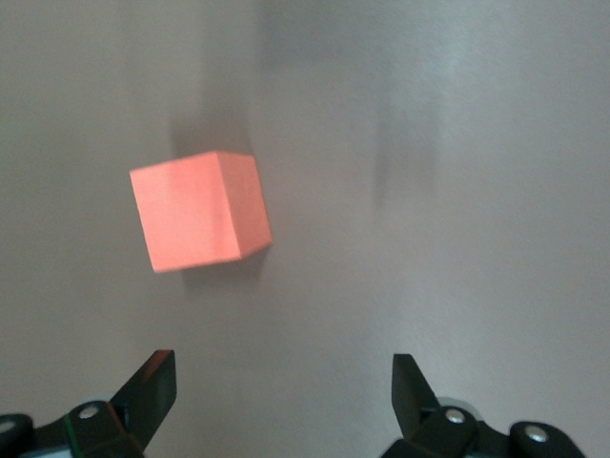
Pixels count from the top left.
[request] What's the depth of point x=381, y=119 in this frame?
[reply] Close to 9.6 inches.
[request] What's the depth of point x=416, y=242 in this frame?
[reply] Close to 9.9 inches.
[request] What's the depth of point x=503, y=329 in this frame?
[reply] Close to 9.7 inches.
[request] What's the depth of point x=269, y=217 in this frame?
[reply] Close to 10.6 inches.
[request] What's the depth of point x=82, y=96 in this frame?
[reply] Close to 11.3 inches.
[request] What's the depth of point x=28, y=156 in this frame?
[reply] Close to 12.0 inches.
